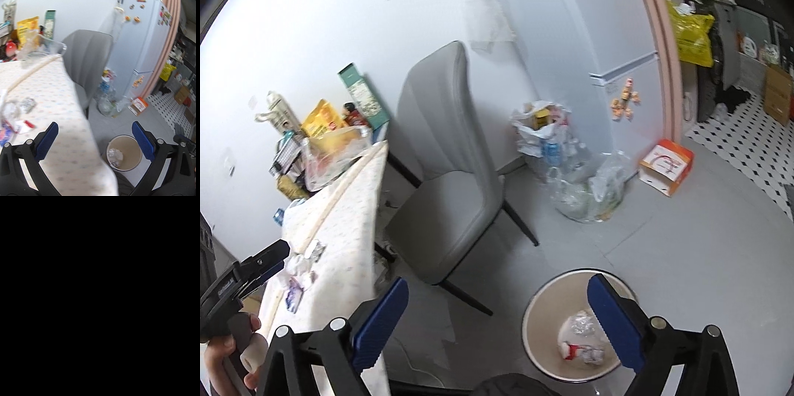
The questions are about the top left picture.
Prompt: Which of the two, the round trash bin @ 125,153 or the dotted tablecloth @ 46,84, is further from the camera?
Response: the round trash bin

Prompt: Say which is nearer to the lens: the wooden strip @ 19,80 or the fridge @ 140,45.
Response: the wooden strip

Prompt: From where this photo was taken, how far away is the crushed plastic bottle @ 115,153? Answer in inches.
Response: 25.1 in

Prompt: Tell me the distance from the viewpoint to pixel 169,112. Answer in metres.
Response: 1.423 m

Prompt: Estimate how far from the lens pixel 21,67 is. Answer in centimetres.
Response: 33.6 cm

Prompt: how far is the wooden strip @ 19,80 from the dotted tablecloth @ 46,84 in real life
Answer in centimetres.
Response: 13.1 cm

